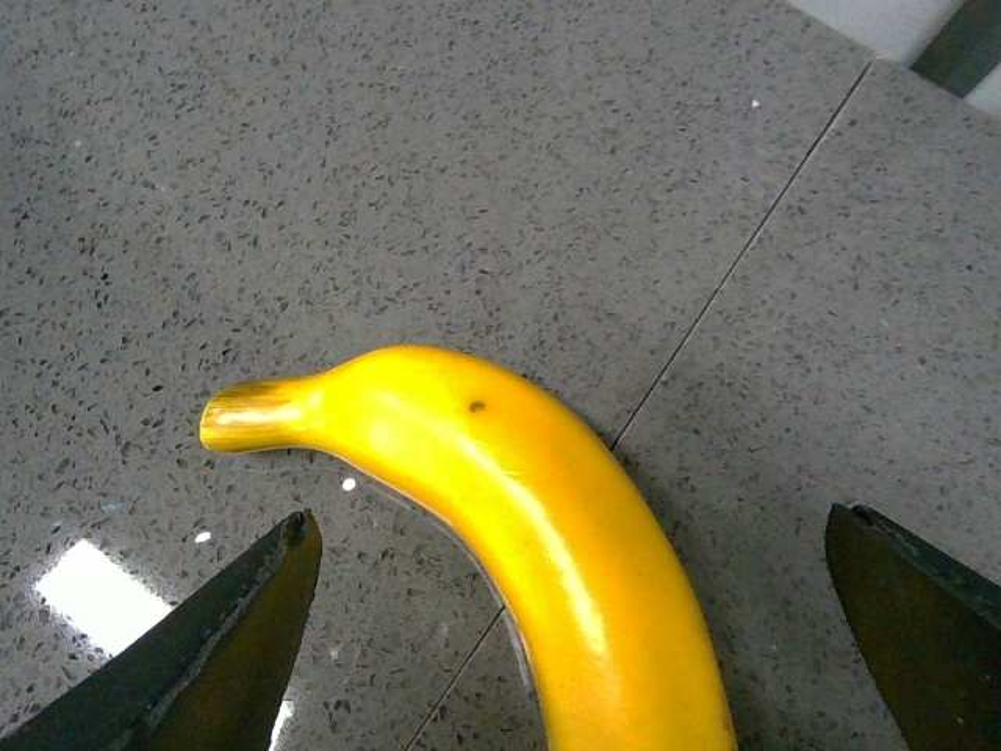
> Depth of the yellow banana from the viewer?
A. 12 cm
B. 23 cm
A
